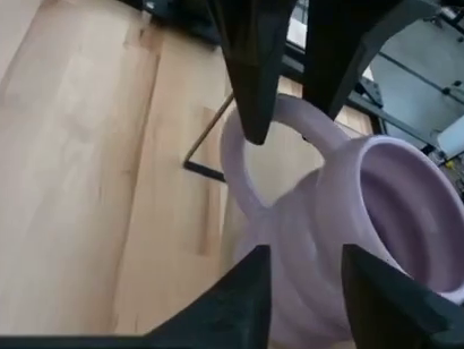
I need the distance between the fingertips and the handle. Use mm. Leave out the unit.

83

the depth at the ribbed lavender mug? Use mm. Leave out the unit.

193

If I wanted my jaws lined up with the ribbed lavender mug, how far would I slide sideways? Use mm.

right by 43

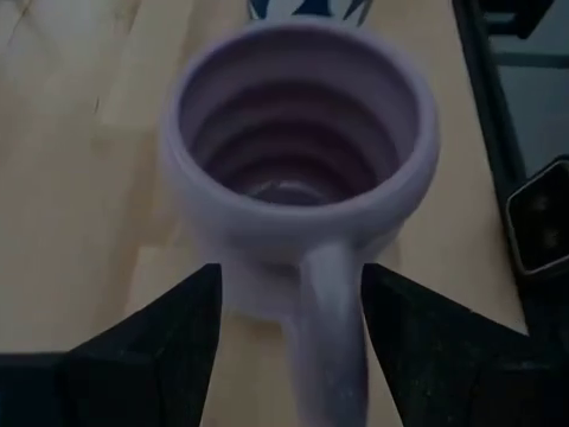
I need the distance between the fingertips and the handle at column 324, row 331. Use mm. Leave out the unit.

20

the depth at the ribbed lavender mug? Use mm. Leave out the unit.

154

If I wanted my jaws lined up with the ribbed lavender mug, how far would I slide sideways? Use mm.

right by 5

